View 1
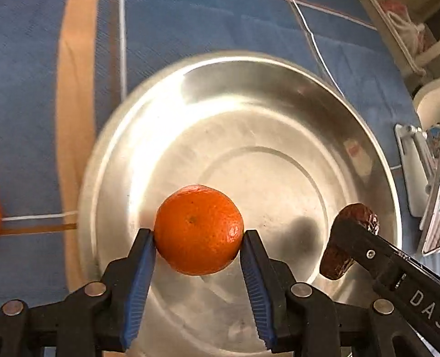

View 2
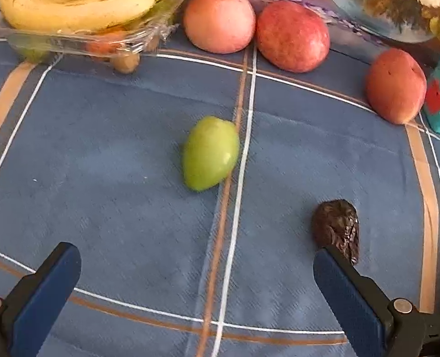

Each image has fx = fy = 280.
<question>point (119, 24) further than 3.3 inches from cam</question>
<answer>Yes.</answer>
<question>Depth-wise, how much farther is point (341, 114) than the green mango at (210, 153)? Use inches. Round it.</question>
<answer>3 inches.</answer>
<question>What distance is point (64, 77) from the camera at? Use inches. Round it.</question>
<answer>9 inches.</answer>
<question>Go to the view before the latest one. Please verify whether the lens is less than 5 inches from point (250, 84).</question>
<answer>No.</answer>
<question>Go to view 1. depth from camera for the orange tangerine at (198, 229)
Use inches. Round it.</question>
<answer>4 inches.</answer>
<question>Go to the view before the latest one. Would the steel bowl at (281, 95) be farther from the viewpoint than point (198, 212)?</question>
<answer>Yes.</answer>
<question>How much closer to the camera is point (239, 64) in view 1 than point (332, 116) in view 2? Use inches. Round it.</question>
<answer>3 inches.</answer>
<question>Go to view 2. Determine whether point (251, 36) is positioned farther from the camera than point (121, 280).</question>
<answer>Yes.</answer>
